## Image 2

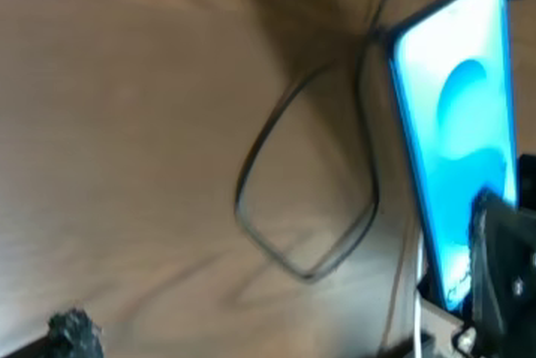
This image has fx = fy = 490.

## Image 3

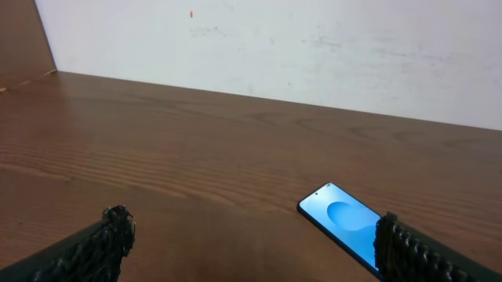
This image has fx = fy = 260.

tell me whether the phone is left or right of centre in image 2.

Right

